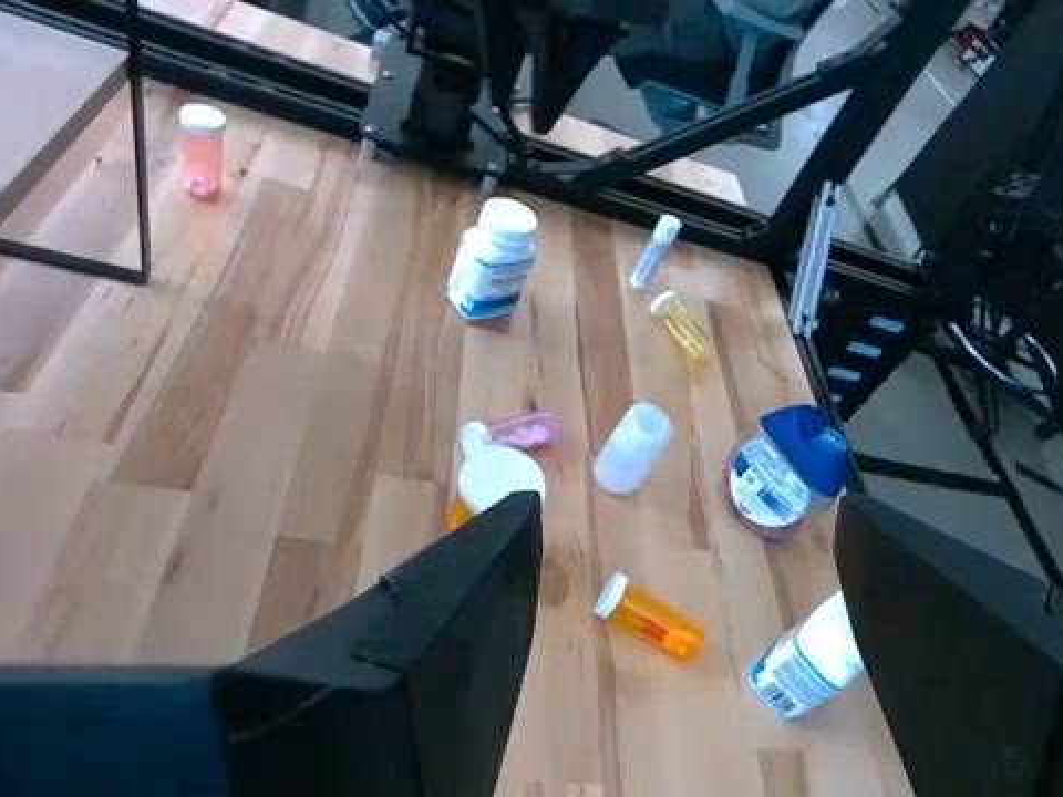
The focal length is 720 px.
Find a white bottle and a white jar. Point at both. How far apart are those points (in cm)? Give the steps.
White bottle: pixel (807, 667), depth ≈ 39.3 cm
White jar: pixel (492, 264), depth ≈ 51.0 cm
Difference across the image ≈ 31.3 cm
Depth difference = 51.0 - 39.3 = 11.7 cm
Straight-line distance = √(difference across the image² + depth difference²) = √(31.3² + 11.7²) = 33.4 cm
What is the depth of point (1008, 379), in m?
2.536
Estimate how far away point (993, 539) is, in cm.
208.0
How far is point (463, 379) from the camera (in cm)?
50.2
